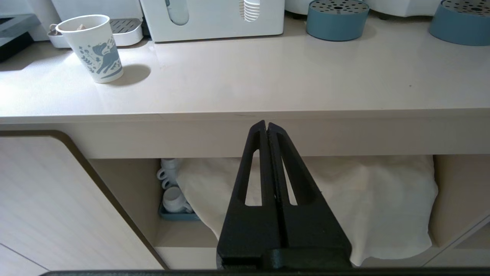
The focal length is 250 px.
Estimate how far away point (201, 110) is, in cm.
34.7
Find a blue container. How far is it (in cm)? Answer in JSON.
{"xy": [337, 16], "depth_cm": 46.5}
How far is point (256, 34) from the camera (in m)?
0.514
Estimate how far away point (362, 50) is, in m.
0.462
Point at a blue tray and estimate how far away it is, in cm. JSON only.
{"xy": [169, 216], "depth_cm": 74.4}
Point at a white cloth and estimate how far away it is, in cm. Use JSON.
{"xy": [378, 189], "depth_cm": 62.3}
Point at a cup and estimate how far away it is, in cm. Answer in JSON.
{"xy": [90, 41], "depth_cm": 36.2}
